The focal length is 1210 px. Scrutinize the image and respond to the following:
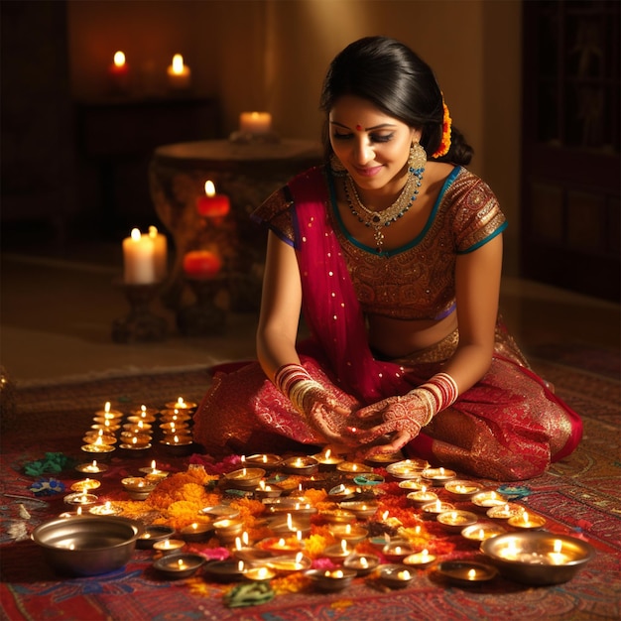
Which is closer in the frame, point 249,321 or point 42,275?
point 249,321

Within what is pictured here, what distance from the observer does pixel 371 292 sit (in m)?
2.99

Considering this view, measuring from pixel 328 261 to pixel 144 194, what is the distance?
4705mm

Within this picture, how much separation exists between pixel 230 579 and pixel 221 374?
1053mm

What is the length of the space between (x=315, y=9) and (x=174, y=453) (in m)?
4.13

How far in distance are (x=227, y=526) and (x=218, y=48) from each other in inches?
219

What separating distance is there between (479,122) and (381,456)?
3.32 meters

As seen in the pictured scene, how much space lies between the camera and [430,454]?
2.87 meters

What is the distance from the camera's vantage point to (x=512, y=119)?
582 centimetres

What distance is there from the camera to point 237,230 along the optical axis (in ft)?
16.3

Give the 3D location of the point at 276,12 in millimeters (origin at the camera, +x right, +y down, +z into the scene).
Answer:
(-199, -1737, 7062)

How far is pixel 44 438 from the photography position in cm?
323

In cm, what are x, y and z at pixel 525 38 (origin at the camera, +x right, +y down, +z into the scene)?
(100, -127, 566)

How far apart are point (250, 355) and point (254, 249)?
2.52 feet

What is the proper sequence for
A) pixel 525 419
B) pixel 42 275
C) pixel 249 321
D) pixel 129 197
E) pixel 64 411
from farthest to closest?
pixel 129 197, pixel 42 275, pixel 249 321, pixel 64 411, pixel 525 419

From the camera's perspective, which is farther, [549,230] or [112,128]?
[112,128]

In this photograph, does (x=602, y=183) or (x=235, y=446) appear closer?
(x=235, y=446)

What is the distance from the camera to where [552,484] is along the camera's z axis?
2.78 metres

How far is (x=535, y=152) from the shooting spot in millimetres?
5711

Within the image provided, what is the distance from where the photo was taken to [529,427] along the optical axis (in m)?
2.84

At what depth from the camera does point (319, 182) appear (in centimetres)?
299

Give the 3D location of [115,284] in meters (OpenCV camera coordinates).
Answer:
(-0.74, -0.10, 4.58)

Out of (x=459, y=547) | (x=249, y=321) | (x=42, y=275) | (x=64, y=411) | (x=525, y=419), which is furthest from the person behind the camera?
(x=42, y=275)
